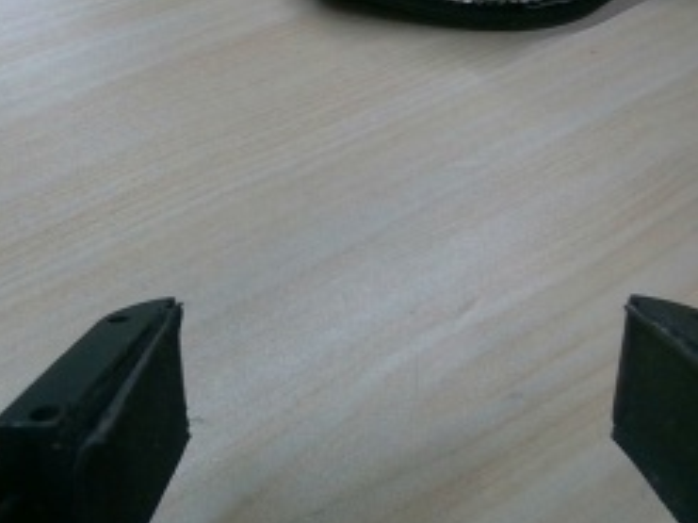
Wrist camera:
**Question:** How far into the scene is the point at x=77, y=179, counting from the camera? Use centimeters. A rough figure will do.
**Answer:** It's about 16cm away.

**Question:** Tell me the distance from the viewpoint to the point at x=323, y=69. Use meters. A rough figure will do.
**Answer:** 0.19m, roughly.

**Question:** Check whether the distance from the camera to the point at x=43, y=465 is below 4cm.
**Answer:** no

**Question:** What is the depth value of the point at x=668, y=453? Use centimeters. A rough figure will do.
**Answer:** The camera is 8cm from the point at x=668, y=453.

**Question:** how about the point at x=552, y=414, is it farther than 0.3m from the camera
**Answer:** no

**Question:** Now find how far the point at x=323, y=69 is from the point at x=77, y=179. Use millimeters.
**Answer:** Best guess: 77mm.

